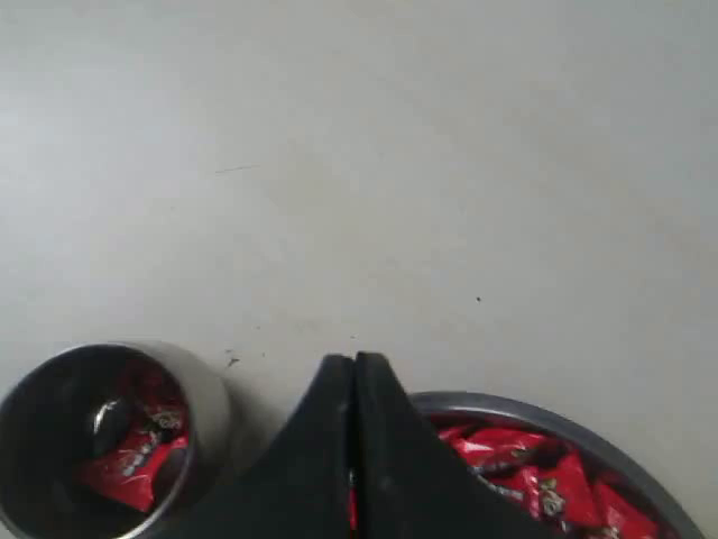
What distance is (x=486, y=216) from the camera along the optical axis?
0.950ft

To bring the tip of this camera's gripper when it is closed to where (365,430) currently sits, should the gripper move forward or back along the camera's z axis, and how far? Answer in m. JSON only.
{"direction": "back", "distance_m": 0.032}

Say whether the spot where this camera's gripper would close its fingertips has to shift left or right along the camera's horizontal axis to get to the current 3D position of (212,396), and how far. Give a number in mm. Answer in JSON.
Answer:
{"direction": "left", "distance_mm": 55}

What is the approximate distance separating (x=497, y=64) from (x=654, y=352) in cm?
17.3

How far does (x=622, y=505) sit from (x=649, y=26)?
0.859ft

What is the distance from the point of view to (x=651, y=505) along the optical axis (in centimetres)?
22.3

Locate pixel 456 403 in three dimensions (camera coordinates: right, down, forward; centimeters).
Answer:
(4.1, 6.5, 22.9)

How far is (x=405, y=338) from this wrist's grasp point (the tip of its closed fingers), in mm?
153

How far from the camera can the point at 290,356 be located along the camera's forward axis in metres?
0.266

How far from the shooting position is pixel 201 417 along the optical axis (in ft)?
0.618

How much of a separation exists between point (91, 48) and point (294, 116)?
116 millimetres

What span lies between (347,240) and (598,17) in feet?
0.659

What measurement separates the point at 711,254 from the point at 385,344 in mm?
177

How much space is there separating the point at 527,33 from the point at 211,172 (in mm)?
196

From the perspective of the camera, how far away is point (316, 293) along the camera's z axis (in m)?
0.275

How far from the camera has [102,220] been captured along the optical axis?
0.915ft

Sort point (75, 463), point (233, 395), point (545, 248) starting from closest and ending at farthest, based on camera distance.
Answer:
point (75, 463)
point (233, 395)
point (545, 248)

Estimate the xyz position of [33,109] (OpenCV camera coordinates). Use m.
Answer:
(-0.170, -0.071, 0.292)

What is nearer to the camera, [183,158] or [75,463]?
[75,463]

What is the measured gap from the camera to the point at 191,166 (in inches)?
11.35

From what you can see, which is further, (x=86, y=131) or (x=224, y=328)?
(x=86, y=131)

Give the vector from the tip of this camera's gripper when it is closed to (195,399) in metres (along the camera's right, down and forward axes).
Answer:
(-0.054, 0.020, 0.068)

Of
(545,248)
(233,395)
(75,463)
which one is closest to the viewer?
(75,463)

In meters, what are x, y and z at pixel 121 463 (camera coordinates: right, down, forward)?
(-0.093, 0.086, 0.221)

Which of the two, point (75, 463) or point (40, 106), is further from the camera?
point (40, 106)

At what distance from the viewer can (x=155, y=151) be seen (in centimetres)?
29.0

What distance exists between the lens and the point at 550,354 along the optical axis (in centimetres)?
27.2
